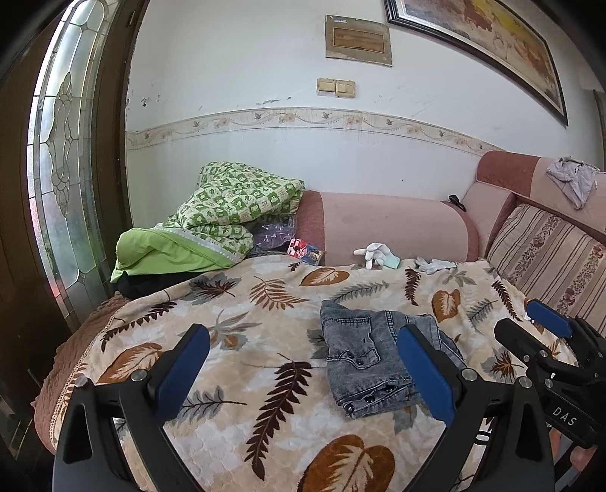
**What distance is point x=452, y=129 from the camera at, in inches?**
34.8

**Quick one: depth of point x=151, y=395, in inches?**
2.3

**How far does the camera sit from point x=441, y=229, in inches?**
31.9

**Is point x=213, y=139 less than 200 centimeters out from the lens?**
yes

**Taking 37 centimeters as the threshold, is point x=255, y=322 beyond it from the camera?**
yes

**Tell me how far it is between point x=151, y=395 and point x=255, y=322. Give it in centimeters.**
43.9

